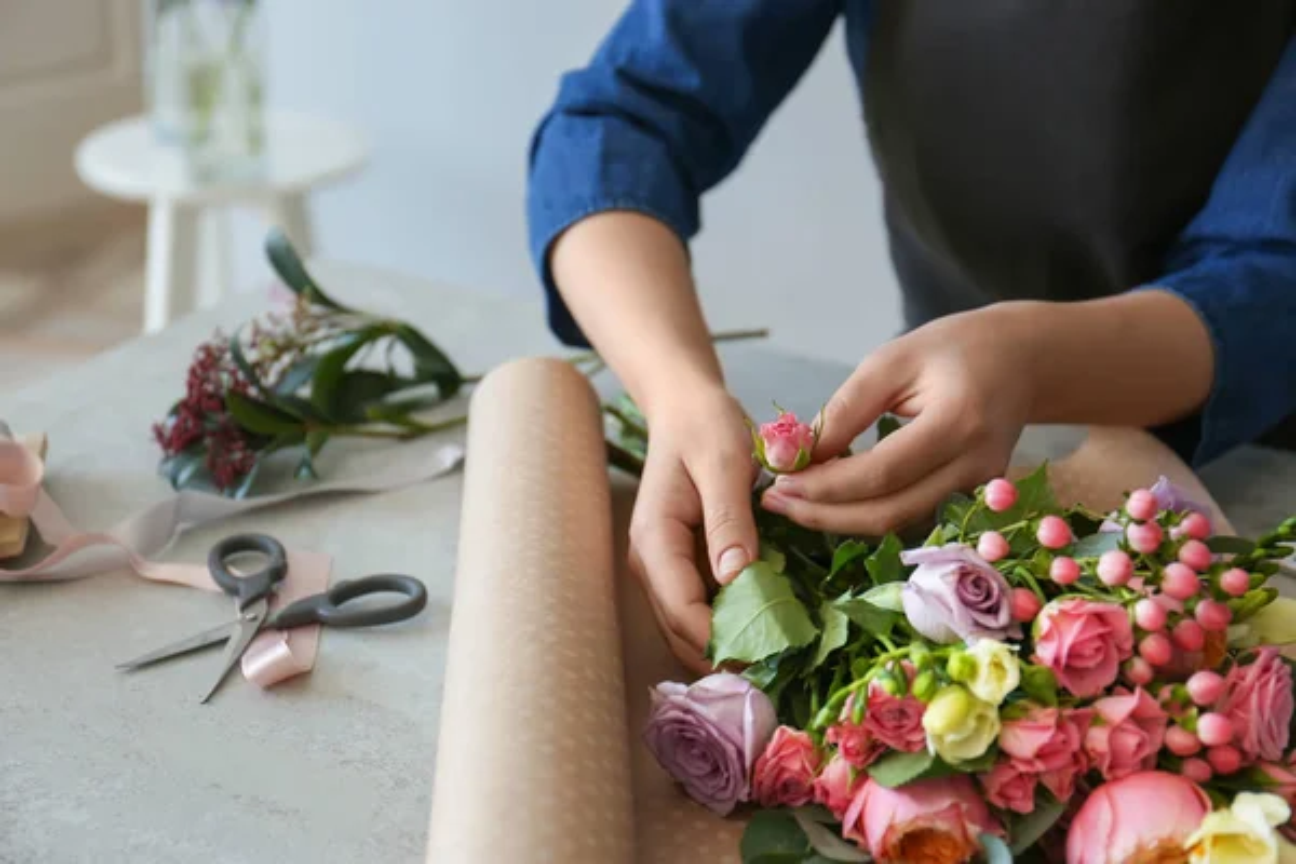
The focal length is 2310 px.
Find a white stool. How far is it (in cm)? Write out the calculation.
Pixel: (201, 204)
Edge pixels: (98, 191), (366, 156)
Size in the image = sqrt((366 - 98)^2 + (191 - 156)^2) = 270 px
Real size: about 32.8 cm
Distance from the camera = focal length * real size / size in the image = 2310 * 32.8 / 270 = 280.6 cm
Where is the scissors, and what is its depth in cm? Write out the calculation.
Pixel: (286, 616)
Edge pixels: (117, 666), (422, 584)
Size in the image = sqrt((422 - 117)^2 + (666 - 584)^2) = 316 px
Real size: about 17.6 cm
Distance from the camera = focal length * real size / size in the image = 2310 * 17.6 / 316 = 128.7 cm
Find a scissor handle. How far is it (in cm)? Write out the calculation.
Pixel: (357, 614)
Edge pixels: (271, 621), (426, 592)
Size in the image = sqrt((426 - 271)^2 + (621 - 592)^2) = 158 px
Real size: about 8.8 cm
Distance from the camera = focal length * real size / size in the image = 2310 * 8.8 / 158 = 128.7 cm
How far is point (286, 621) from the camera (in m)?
1.271
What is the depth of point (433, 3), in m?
3.110
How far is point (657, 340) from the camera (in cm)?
141.3
